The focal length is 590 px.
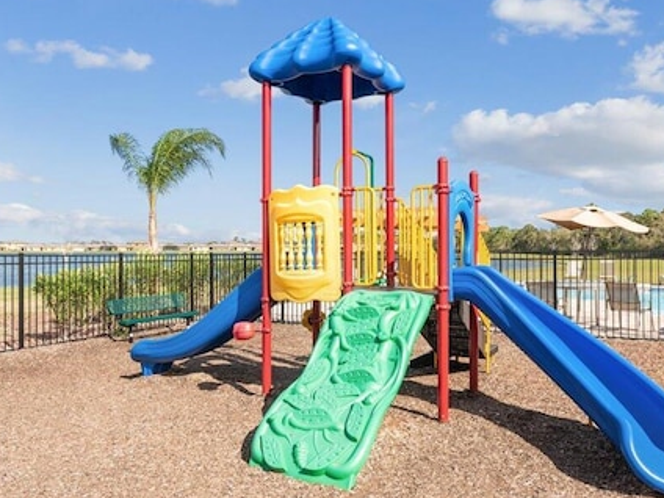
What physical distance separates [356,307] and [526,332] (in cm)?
185

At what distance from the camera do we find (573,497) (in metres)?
4.45

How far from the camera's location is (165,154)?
22.3 meters

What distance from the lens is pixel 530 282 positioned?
42.8ft

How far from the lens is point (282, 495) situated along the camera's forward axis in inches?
182

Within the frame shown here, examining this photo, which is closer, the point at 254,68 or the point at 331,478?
the point at 331,478

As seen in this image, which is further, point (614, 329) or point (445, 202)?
point (614, 329)

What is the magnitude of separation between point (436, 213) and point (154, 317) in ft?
24.0

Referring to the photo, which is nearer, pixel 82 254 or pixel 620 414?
pixel 620 414

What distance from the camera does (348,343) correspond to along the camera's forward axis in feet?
20.3

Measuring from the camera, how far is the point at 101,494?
4.78 meters

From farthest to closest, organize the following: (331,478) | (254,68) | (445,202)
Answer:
(254,68)
(445,202)
(331,478)

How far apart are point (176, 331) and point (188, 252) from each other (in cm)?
261

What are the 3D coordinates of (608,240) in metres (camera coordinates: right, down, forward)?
(28.29, -0.90, 58.74)

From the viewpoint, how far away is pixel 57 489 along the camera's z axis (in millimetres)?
4932

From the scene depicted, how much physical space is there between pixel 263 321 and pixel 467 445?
3050 mm

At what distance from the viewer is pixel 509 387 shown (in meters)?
7.79

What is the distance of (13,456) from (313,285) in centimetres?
340

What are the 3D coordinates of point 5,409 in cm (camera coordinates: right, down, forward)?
(-393, 195, 754)

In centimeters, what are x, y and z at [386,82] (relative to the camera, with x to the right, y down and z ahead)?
(74, -225, 804)

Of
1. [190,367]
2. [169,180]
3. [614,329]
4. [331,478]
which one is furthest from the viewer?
[169,180]

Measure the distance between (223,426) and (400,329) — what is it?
218cm

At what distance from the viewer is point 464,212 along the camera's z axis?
754cm
